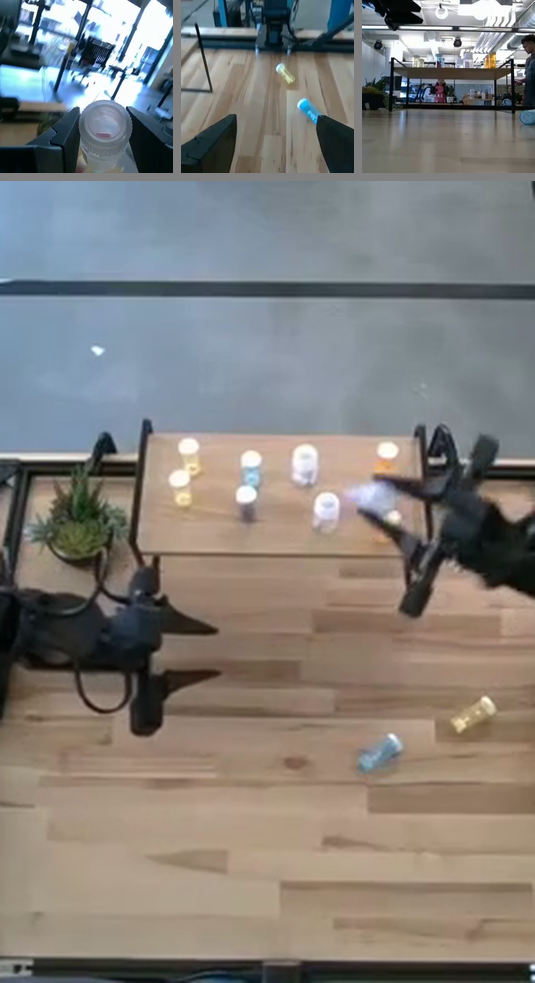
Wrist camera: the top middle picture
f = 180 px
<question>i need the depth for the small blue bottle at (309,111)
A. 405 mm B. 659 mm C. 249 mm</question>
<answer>A</answer>
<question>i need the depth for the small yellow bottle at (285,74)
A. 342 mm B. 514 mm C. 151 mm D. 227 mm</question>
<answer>B</answer>
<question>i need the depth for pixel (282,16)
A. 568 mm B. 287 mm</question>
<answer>A</answer>
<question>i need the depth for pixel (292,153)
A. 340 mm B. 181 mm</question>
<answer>A</answer>
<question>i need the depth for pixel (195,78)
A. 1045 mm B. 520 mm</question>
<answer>B</answer>
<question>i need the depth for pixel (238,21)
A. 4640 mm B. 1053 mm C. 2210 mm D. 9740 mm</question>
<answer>C</answer>
